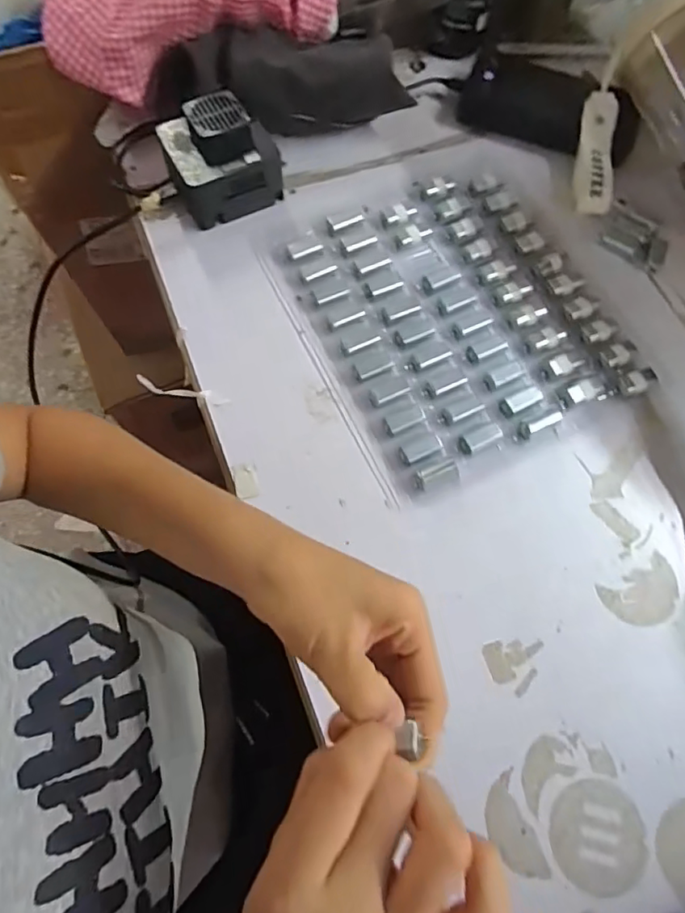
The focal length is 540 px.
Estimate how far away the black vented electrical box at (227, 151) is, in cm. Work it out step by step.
Endpoints: (198, 97), (247, 216)
Actual span: about 10.4 cm
Span in the image = sqrt((247 - 198)^2 + (216 - 97)^2) = 129 px
Distance = focal length * actual span / span in the image = 540 * 10.4 / 129 = 43.5 cm
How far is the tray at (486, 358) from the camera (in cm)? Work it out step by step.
Endpoints: (416, 183), (549, 431)
Actual span: about 21.6 cm
Span in the image = sqrt((549 - 416)^2 + (431 - 183)^2) = 281 px
Distance = focal length * actual span / span in the image = 540 * 21.6 / 281 = 41.5 cm
